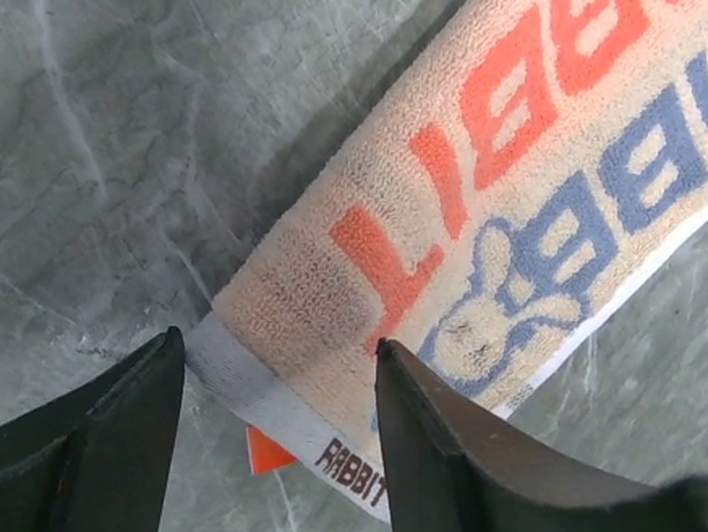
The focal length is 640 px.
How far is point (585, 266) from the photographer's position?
8.49 inches

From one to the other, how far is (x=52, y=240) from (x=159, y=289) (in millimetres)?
30

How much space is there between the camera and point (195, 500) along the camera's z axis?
0.20 m

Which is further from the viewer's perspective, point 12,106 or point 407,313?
point 407,313

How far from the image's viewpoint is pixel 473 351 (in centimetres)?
20.9

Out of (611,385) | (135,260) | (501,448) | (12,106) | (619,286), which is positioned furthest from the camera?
(611,385)

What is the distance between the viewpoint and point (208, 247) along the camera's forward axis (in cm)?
16.7

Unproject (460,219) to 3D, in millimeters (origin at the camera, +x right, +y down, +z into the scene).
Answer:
(30, -13, 181)

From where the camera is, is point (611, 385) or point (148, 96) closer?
point (148, 96)

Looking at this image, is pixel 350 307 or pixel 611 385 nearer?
pixel 350 307

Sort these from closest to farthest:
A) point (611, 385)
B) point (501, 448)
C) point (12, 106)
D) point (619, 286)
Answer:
point (501, 448)
point (12, 106)
point (619, 286)
point (611, 385)

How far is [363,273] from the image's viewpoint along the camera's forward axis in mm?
161

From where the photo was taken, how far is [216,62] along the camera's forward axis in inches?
5.94

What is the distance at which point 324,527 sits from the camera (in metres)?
0.22

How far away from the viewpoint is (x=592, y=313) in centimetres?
22.4

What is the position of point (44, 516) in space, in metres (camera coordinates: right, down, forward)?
(-0.035, 0.029, 0.069)

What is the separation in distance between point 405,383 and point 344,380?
0.06 metres

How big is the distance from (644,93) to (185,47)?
13.8cm

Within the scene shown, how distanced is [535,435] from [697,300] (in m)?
0.09

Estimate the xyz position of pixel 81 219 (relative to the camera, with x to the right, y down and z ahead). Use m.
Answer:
(-0.066, -0.011, 0.150)

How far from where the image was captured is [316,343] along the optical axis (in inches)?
6.34

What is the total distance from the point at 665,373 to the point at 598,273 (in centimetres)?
9.0

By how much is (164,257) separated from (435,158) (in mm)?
74
